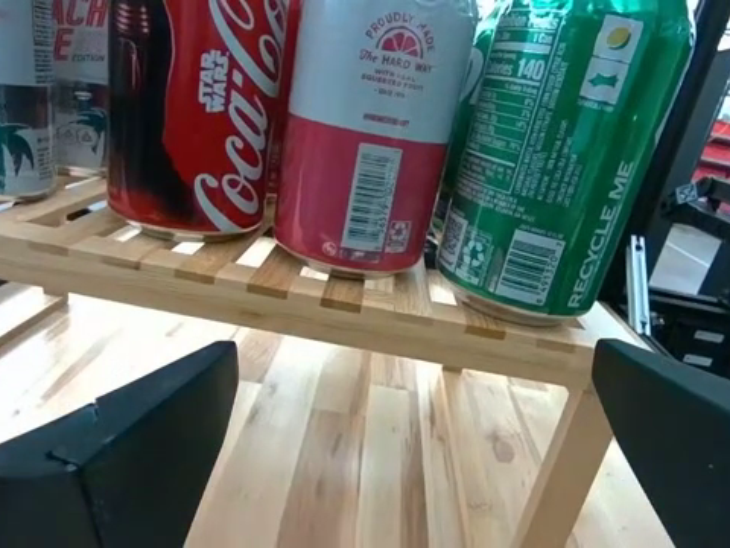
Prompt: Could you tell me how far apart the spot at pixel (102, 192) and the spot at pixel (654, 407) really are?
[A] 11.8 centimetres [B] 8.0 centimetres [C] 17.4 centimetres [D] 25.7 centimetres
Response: D

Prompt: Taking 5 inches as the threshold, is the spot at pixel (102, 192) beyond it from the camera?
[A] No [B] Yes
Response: B

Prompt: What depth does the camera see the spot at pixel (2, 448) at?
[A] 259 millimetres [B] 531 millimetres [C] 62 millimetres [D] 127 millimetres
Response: C

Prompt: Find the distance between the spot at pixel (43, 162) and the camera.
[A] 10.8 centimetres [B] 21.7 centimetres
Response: B

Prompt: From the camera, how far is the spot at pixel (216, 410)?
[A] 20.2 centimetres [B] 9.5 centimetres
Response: B

